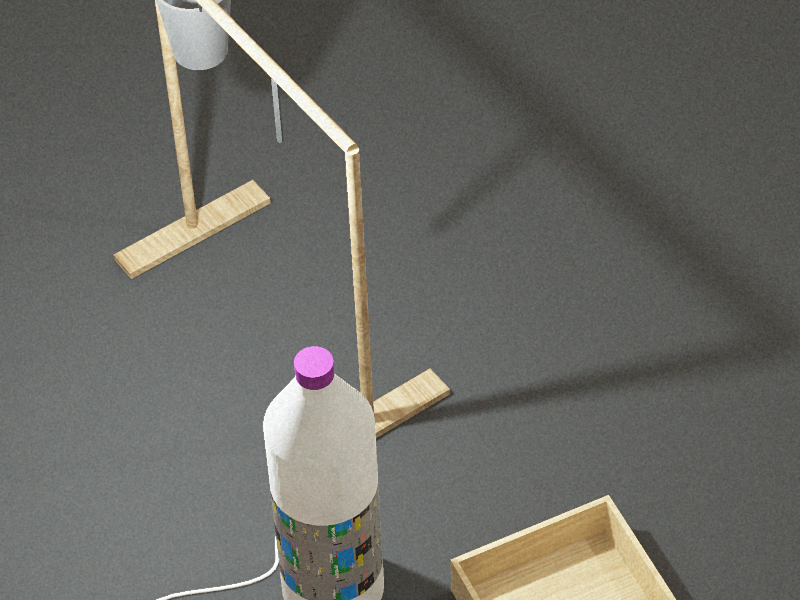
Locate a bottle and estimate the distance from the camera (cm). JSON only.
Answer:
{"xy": [324, 485], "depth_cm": 193.9}

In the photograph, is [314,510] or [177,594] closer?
[314,510]

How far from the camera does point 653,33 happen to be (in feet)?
8.36

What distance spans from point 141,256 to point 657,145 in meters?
0.52

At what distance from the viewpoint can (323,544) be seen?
2.00m

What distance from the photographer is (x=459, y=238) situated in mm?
2377

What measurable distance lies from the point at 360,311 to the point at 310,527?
211 millimetres

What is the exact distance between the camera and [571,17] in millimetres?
2566

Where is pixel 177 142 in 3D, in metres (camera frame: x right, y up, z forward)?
(-0.205, 0.145, 2.285)

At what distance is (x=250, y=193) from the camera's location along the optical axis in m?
2.40

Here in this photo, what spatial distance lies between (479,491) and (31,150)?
60.8 centimetres

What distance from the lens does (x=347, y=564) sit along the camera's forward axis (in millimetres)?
2030

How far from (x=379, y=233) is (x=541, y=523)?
401 mm

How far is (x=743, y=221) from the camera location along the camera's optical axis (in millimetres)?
2381

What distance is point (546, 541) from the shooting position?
2.12 metres

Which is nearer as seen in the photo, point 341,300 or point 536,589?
point 536,589

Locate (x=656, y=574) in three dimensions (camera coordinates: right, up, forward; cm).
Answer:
(21.5, -23.0, 207.1)

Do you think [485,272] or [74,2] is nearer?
[485,272]
